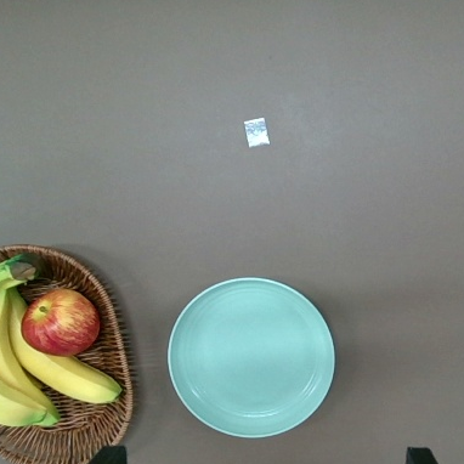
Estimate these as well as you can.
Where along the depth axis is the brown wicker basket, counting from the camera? 0.586 metres
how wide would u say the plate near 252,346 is 0.198 metres
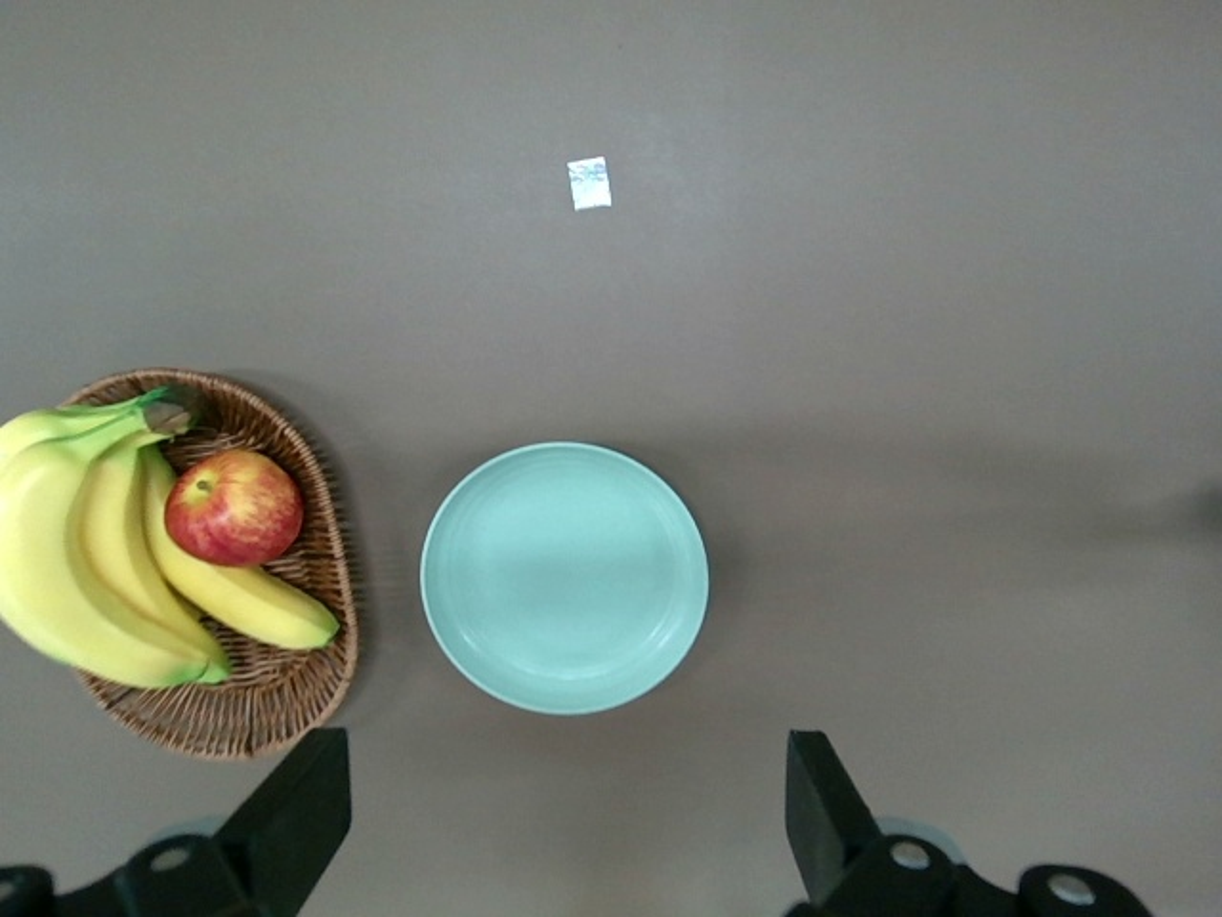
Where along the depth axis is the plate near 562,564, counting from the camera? 0.529 metres
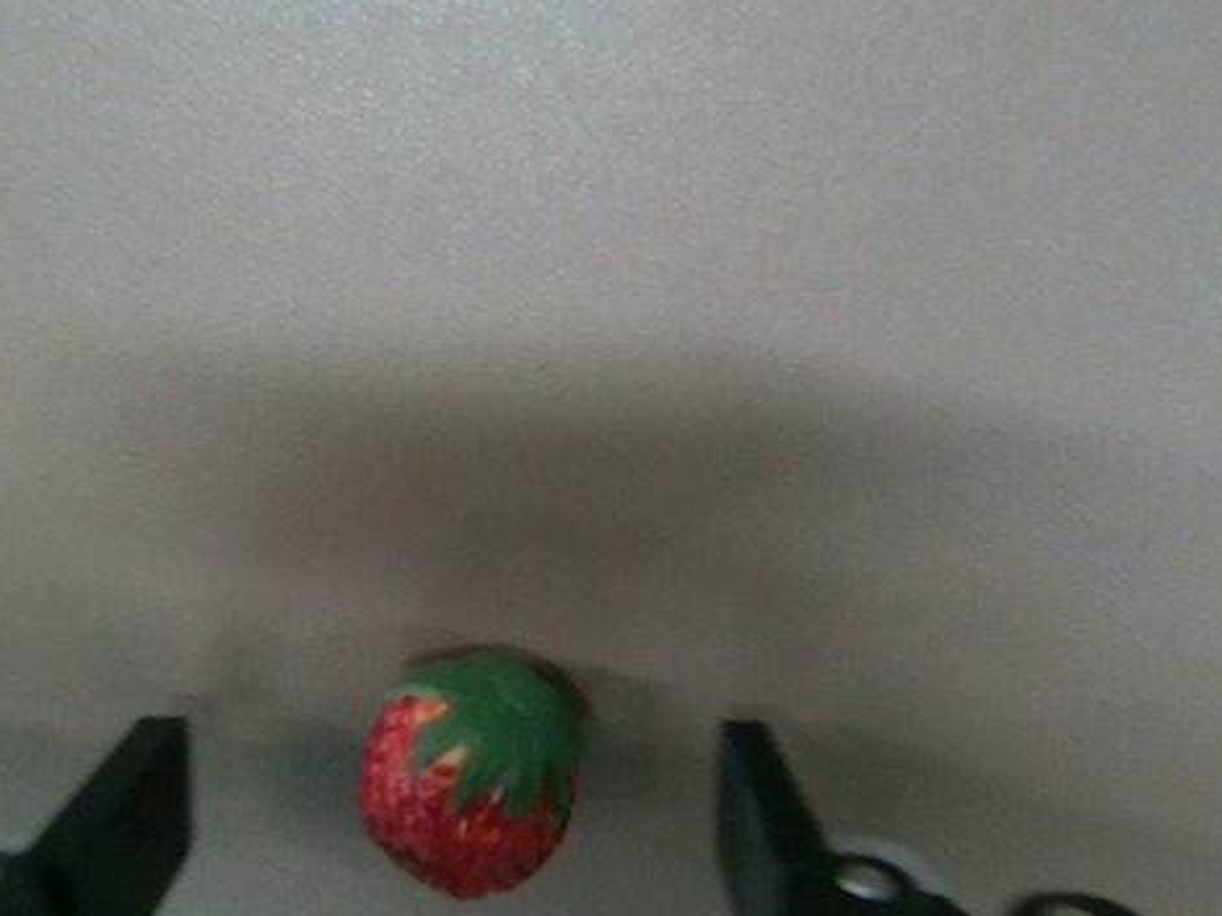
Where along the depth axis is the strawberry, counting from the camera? 0.136 metres
